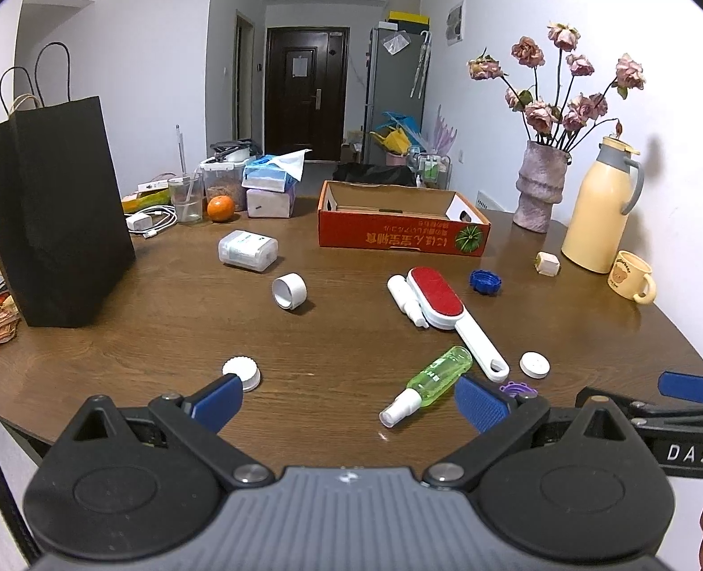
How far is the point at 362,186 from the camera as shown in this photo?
30.71 inches

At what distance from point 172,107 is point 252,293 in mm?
2824

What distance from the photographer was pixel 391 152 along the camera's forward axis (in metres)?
2.834

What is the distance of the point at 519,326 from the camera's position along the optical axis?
1.475 ft

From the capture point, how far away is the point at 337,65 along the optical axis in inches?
159.62

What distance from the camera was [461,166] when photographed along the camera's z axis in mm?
2026

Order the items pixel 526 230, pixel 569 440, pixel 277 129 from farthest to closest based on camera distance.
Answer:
pixel 277 129, pixel 526 230, pixel 569 440

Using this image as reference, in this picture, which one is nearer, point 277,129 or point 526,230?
point 526,230

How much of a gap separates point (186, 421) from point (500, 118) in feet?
6.073

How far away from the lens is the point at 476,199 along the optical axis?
1.789m

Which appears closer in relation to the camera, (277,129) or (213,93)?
(213,93)

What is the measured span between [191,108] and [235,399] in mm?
3061

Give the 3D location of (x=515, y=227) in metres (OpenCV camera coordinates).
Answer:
(0.446, -0.161, 0.823)

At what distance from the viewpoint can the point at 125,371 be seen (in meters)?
0.322

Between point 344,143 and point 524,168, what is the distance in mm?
4346

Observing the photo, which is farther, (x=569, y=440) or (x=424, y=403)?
(x=424, y=403)

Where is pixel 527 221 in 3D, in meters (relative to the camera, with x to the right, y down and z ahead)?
(0.478, -0.176, 0.808)

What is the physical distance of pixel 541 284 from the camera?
1.840 ft

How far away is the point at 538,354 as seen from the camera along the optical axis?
1.250 feet

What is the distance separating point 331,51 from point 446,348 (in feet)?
16.195

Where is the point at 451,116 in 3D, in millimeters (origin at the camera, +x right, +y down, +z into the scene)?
(736, -1251, 2170)

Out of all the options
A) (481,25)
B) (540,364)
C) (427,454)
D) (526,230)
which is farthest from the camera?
(481,25)

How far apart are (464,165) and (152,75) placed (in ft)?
8.910
